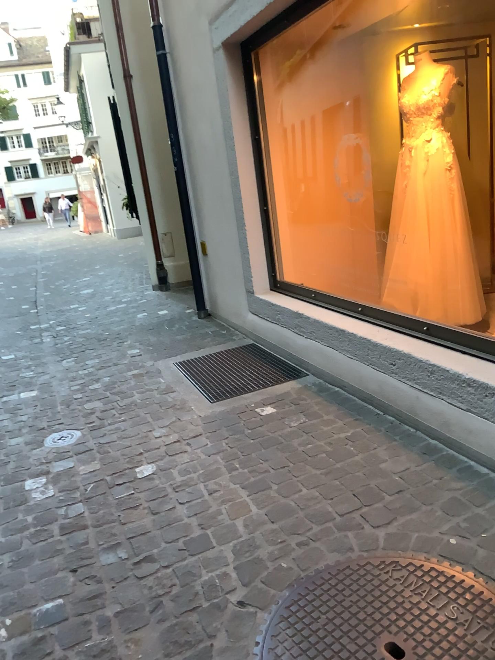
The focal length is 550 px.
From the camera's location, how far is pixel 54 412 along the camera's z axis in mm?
3322

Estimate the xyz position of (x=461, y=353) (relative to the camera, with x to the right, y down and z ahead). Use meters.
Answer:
(0.88, 0.12, 2.25)

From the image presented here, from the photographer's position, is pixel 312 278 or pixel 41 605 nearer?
pixel 41 605

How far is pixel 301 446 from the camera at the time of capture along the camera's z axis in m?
2.51

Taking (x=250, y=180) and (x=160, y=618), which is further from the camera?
(x=250, y=180)

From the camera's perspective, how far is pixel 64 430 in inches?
119

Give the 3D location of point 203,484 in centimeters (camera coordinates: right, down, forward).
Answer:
(-18, 68, 231)

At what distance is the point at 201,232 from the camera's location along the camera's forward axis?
4.77 m

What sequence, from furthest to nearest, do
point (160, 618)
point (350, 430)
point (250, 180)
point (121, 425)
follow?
point (250, 180), point (121, 425), point (350, 430), point (160, 618)

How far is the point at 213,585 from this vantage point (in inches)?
67.5

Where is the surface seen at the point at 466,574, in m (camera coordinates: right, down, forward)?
(0.64, 0.73, 1.60)

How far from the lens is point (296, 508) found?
204cm

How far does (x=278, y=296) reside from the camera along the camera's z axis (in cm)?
364

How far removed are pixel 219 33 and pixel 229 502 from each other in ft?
9.80

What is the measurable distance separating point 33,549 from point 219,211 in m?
2.93

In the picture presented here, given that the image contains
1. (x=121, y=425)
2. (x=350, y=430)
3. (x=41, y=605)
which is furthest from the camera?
(x=121, y=425)

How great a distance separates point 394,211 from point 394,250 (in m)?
0.25

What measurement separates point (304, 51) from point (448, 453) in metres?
2.83

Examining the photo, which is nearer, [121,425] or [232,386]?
[121,425]

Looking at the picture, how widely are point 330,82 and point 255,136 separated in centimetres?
65

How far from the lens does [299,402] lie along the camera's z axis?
9.88 feet

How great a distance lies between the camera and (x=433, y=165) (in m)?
3.43

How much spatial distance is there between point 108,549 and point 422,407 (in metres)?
1.41
